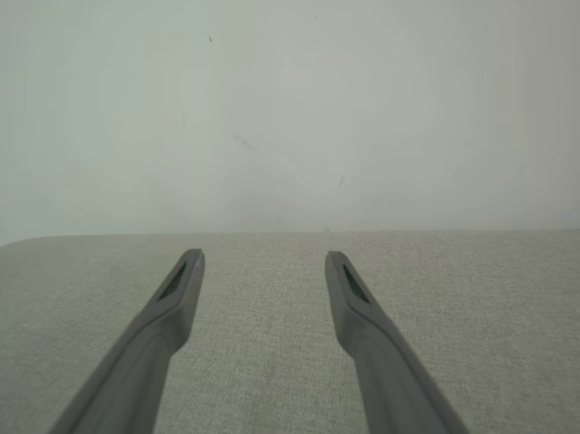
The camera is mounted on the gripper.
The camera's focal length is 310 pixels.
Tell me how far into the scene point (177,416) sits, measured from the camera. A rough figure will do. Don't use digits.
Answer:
fifteen centimetres
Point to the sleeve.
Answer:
no sleeve in this image
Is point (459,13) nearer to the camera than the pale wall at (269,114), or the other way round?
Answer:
point (459,13)
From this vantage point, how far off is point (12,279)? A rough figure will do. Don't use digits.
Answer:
thirty-one centimetres
